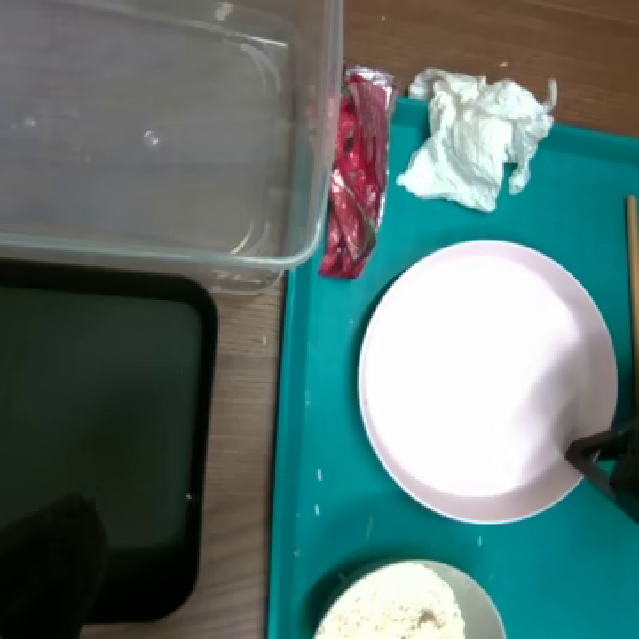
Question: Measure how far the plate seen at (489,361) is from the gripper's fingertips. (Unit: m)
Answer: 0.319 m from the fingertips.

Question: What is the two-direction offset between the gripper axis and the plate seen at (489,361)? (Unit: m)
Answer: It's 0.075 m right and 0.131 m down in the gripper's frame.

